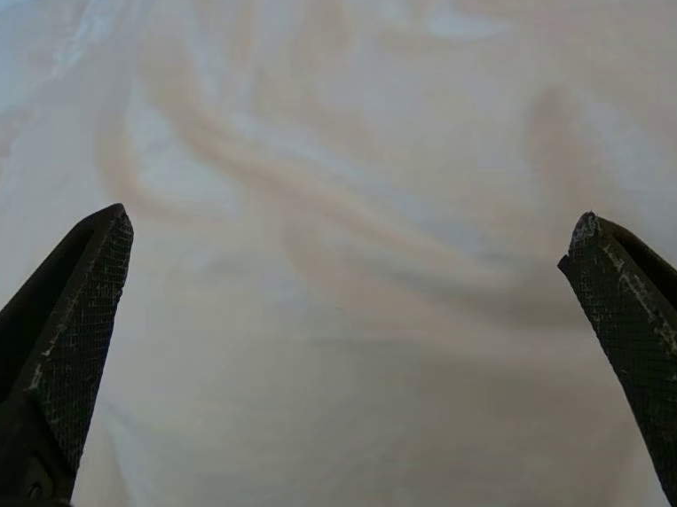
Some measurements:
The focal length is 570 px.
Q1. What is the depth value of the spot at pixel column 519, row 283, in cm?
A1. about 21.6 cm

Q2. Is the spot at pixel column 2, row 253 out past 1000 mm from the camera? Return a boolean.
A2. false

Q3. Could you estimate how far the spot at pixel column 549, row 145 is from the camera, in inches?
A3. about 8.9 in

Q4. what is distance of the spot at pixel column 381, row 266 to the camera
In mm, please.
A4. about 239 mm

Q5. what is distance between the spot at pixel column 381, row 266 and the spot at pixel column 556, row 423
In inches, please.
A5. about 3.4 in

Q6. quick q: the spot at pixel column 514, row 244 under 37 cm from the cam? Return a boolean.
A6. true

